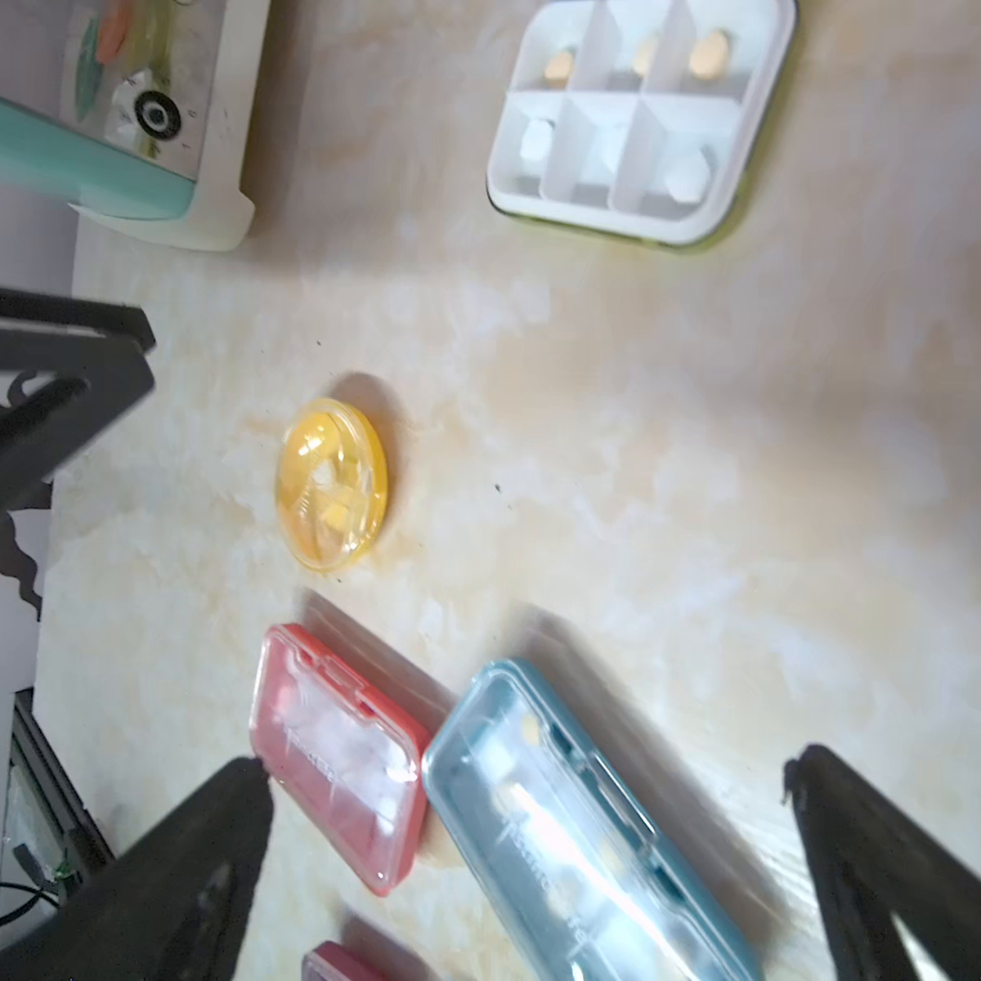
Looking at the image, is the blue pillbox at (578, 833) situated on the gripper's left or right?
The answer is right.
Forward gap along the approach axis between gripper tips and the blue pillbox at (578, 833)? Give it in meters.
It's 0.047 m.
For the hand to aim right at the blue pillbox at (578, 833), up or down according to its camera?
Down in the wrist-cam view.
